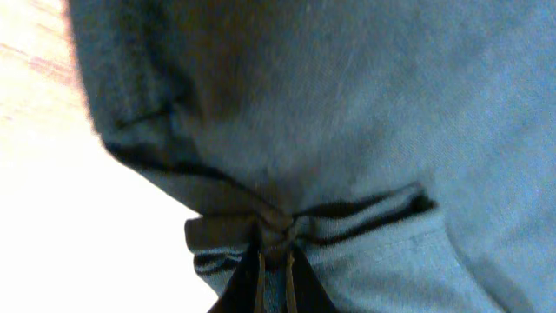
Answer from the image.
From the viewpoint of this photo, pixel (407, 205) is 11.4 cm away.
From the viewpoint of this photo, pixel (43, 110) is 8.7 cm away.
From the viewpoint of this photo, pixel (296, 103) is 9.2 cm away.
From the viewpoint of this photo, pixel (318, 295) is 6.1 cm away.
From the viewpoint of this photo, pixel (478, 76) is 9.6 cm away.
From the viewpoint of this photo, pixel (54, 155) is 9.4 cm away.
